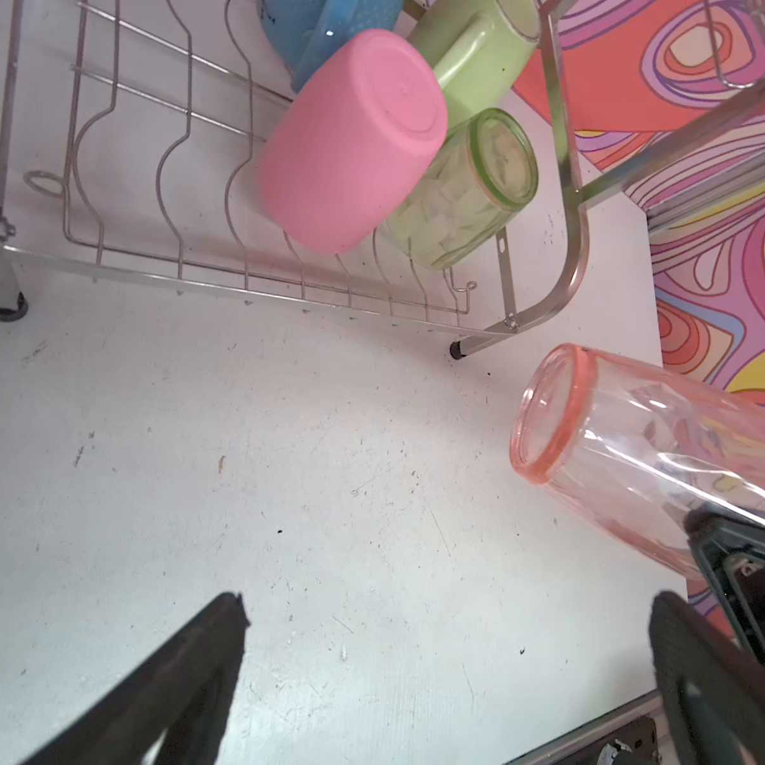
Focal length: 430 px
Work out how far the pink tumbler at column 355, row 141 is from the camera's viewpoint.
20.5 centimetres.
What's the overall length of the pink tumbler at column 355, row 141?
11.8 centimetres.
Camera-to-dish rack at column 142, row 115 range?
27.5 centimetres.
